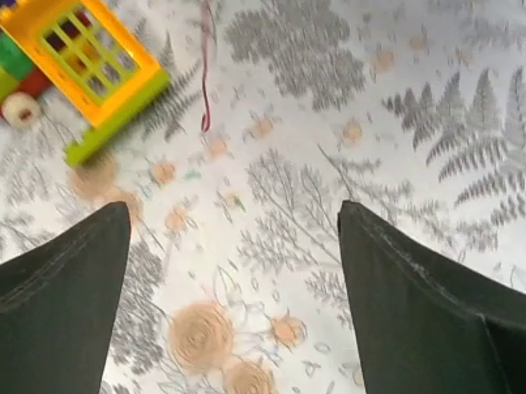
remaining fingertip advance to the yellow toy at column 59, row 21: 23.4 cm
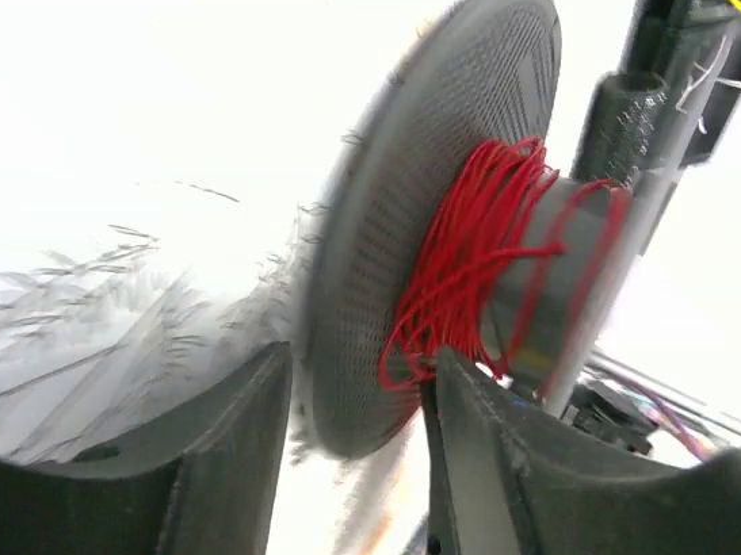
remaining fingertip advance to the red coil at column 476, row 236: 4.6 cm
